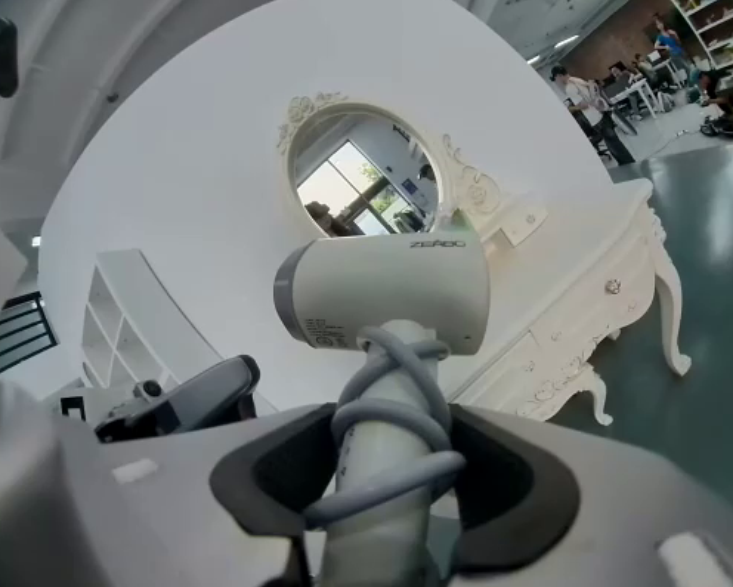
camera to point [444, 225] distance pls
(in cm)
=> 62.4 centimetres or so.
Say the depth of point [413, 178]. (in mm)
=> Looks like 703 millimetres.
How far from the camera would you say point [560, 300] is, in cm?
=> Maybe 33.1 centimetres.
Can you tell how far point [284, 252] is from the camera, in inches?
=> That's 30.3 inches.
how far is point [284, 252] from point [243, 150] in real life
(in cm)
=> 40.9 centimetres or so.
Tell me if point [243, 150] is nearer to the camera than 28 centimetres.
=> No.
